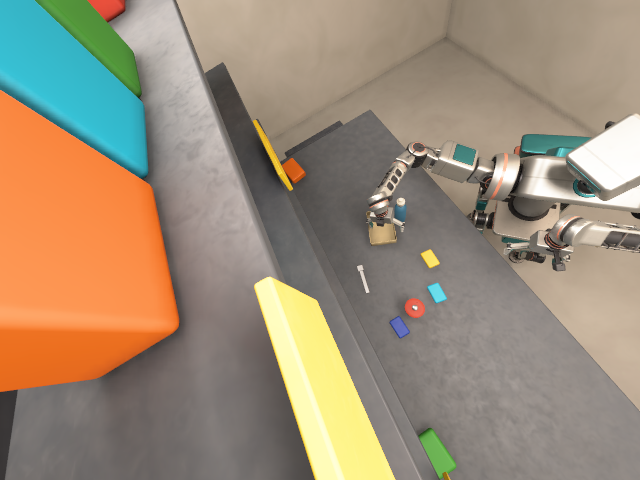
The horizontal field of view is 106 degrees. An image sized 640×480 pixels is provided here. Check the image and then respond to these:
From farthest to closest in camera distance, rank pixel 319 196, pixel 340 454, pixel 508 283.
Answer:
pixel 319 196, pixel 508 283, pixel 340 454

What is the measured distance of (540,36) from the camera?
78.54 inches

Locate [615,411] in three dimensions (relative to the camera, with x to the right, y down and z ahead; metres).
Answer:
(1.081, 0.627, 0.884)

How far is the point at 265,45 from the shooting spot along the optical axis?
86.72 inches

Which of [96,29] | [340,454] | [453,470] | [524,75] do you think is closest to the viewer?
[340,454]

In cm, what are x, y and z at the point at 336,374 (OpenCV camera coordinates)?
(1.4, 11.0, 19.8)

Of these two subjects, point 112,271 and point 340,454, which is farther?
point 112,271

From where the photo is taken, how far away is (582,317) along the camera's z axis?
1594mm

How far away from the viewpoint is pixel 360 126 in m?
1.708

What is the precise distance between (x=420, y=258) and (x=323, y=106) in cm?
245.6

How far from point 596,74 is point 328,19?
2182 millimetres

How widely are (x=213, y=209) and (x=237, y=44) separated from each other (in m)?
2.488

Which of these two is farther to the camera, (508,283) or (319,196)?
(319,196)

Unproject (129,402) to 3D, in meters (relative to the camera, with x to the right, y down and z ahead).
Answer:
(-0.219, 0.187, 0.278)

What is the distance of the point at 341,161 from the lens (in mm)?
1640

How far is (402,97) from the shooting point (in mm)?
2697

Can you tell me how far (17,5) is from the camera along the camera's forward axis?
0.319m

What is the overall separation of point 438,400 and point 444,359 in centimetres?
16.7

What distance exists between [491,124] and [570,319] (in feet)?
5.760

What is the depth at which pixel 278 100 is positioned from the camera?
2661 mm

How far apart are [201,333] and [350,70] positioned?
10.496 feet

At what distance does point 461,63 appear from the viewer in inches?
104.25

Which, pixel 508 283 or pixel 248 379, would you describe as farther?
pixel 508 283
